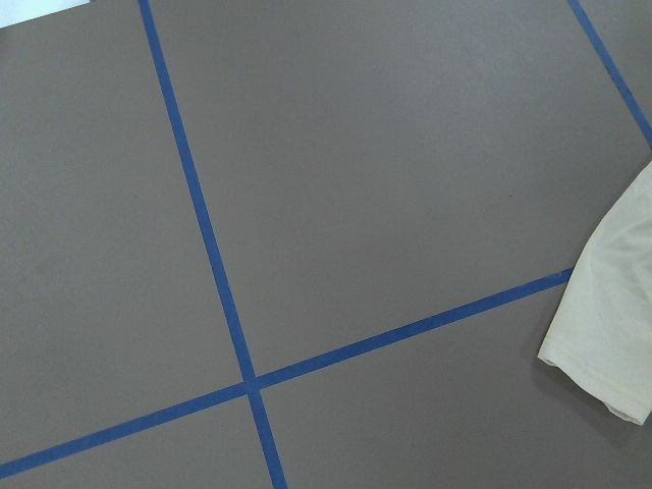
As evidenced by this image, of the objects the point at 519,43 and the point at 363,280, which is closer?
the point at 363,280

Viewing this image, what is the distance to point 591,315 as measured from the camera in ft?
1.244

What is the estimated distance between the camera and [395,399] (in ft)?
1.208

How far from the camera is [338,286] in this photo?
1.283 ft

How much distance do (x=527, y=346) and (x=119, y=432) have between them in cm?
32.5

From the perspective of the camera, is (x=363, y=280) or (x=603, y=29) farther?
(x=603, y=29)

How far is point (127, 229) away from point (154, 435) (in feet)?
0.554

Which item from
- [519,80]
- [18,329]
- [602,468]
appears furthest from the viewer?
[519,80]

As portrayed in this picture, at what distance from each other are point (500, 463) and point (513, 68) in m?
0.343

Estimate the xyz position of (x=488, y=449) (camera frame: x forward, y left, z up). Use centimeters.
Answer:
(35.9, -12.3, -15.4)

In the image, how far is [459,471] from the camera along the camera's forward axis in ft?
1.166

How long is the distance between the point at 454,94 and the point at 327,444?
0.323 m

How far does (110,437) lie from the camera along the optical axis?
0.361 meters

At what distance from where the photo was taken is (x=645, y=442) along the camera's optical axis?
1.181 ft

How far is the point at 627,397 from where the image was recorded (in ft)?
1.170

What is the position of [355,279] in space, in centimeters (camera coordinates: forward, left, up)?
(39.2, -2.4, -2.7)

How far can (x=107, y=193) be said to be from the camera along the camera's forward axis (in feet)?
1.354

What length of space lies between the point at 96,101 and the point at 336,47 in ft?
0.750

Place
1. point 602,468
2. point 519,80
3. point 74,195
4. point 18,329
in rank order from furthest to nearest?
point 519,80 > point 74,195 > point 18,329 > point 602,468

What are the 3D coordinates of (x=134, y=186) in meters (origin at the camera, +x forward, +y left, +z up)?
(0.414, 0.167, 0.053)

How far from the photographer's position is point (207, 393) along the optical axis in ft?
1.214

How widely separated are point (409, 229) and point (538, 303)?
0.395 feet
